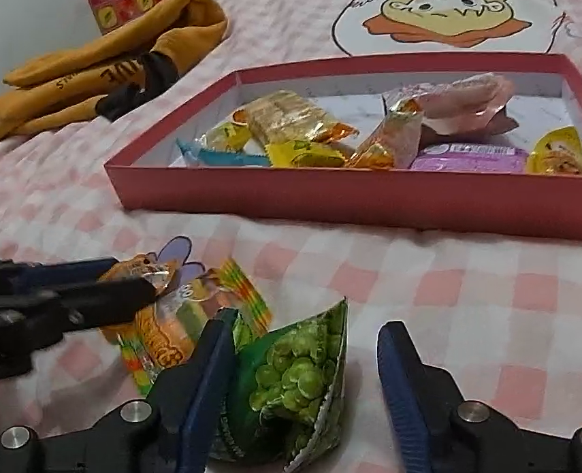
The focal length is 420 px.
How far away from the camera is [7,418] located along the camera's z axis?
14.8 centimetres

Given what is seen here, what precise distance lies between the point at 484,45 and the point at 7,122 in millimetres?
662

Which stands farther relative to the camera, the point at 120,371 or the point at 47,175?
the point at 47,175

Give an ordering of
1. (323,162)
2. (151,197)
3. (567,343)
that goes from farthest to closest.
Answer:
(151,197) > (323,162) > (567,343)

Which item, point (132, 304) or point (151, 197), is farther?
point (151, 197)

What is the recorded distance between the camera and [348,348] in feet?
0.445

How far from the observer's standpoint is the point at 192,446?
7.3 cm

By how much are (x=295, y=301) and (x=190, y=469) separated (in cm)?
8.9

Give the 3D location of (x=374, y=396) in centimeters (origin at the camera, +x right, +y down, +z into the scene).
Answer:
(2.5, 4.9, 12.0)

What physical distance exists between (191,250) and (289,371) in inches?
4.11

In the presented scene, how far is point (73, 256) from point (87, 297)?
0.271 feet

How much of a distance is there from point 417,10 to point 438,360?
1.507 ft

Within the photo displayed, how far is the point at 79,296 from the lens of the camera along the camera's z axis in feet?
0.478

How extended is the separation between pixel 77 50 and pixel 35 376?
60.4 centimetres

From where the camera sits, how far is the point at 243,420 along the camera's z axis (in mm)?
110

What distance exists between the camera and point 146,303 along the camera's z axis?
0.531ft

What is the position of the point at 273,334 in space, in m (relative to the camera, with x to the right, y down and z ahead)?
(-0.005, 0.029, 0.122)

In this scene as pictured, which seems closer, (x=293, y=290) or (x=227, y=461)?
(x=227, y=461)

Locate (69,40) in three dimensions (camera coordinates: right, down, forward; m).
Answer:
(-1.040, -0.900, 1.601)

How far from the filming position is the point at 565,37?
278mm

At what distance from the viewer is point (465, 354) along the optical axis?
0.391 feet

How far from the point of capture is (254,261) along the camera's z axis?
0.176m

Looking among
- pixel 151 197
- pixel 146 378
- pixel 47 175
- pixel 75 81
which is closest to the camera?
pixel 146 378
